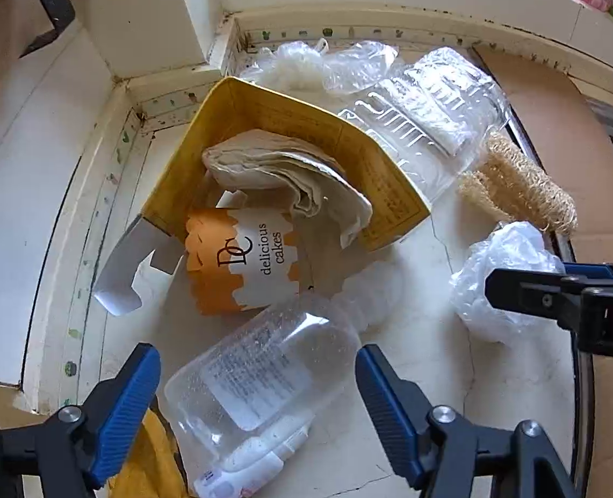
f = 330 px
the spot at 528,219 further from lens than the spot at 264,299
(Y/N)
Y

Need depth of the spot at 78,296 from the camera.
about 19.3 cm

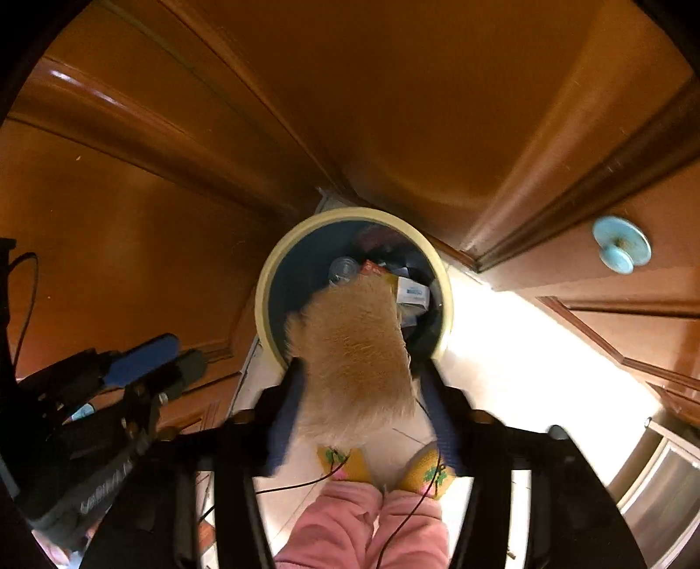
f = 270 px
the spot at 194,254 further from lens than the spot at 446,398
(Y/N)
Y

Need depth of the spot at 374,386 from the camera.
about 13.2 cm

